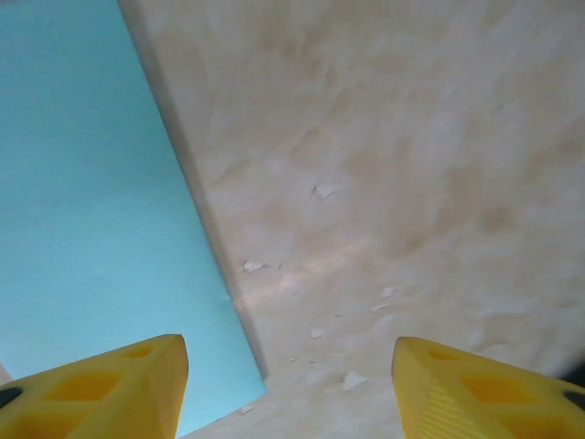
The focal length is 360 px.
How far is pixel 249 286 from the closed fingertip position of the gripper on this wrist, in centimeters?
8.7

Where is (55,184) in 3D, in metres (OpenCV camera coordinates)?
(-0.092, -0.015, 0.142)

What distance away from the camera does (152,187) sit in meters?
0.154

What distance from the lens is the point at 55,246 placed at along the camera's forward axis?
0.482 feet

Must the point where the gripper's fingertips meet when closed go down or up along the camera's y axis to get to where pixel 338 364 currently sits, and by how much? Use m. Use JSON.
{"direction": "down", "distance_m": 0.047}

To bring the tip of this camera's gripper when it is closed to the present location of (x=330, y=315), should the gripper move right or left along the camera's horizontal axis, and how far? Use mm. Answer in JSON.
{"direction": "right", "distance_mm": 23}

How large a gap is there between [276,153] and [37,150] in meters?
0.097

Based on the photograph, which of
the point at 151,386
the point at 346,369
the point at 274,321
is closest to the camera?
the point at 151,386

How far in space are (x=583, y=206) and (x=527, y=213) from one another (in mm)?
52

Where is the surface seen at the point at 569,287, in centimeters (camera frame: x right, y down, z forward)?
(20.5, 4.7, 25.8)

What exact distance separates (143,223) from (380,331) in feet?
0.474

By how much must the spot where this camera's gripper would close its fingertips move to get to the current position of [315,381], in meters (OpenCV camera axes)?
(0.016, 0.056, 0.110)

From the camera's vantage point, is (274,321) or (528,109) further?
(528,109)

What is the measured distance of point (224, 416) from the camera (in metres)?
0.190

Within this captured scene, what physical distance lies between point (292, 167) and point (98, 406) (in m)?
0.130

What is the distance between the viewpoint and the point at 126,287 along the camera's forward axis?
0.159m

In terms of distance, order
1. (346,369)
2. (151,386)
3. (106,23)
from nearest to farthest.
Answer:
1. (151,386)
2. (106,23)
3. (346,369)

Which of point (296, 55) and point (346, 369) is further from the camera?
point (346, 369)

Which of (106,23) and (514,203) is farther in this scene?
(514,203)

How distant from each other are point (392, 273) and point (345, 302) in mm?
32

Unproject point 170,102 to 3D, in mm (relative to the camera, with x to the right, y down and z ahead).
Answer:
(-48, -50, 149)

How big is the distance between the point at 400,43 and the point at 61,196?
0.169 m

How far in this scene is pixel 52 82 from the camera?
5.29 inches

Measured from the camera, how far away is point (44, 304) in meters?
0.150

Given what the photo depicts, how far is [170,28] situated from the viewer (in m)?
0.143

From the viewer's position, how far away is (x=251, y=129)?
6.37 inches

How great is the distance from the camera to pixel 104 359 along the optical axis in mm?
76
